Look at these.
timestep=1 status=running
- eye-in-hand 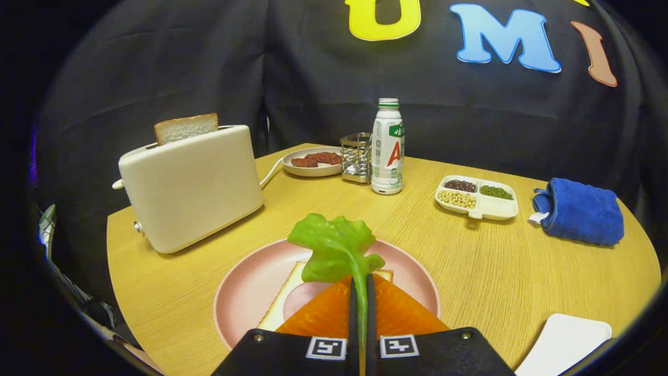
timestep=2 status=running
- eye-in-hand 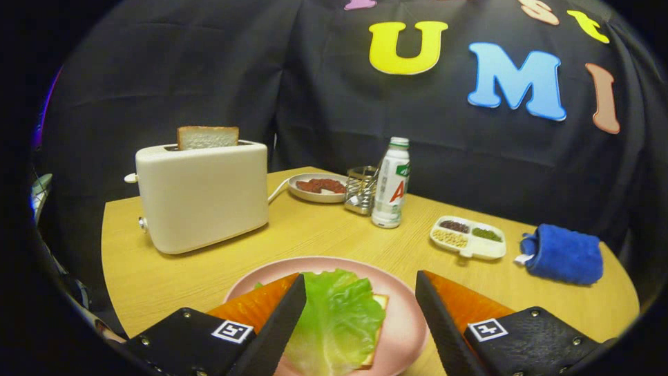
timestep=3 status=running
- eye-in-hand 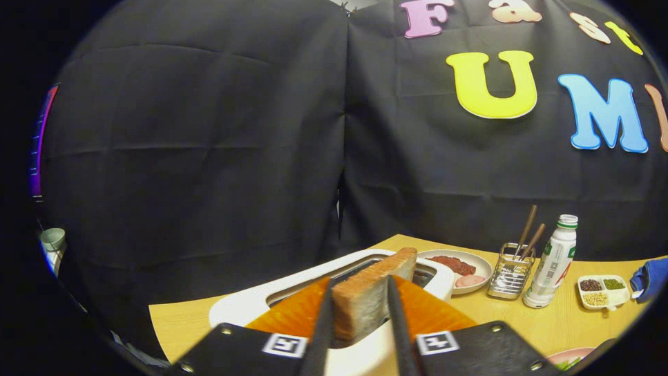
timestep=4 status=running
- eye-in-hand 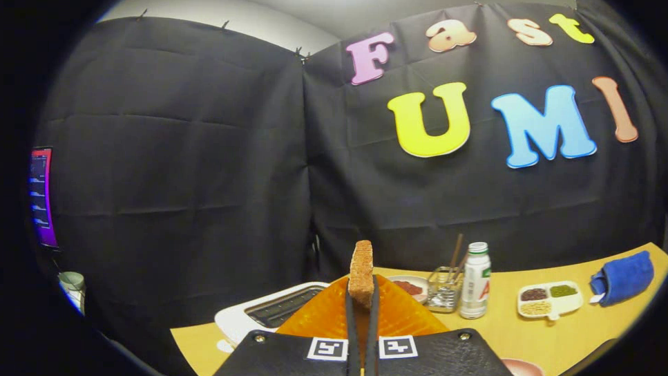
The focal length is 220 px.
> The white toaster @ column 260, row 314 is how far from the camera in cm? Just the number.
23.2
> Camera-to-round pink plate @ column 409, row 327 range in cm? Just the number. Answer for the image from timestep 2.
16.3
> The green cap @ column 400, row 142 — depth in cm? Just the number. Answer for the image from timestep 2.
36.6
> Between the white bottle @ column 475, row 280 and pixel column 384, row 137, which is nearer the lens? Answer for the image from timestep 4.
white bottle @ column 475, row 280
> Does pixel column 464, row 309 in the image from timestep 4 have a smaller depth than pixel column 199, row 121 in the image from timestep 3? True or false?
True
